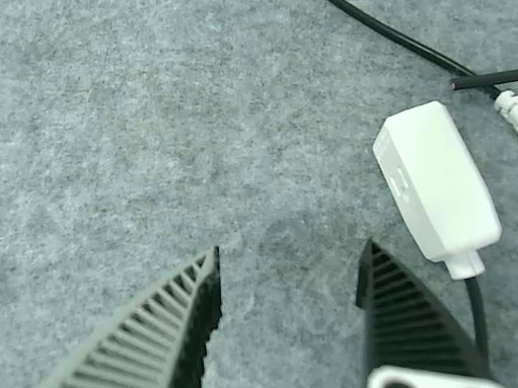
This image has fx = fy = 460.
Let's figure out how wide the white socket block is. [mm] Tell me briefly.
Approximately 31 millimeters.

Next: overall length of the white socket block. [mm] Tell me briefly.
58 millimeters, roughly.

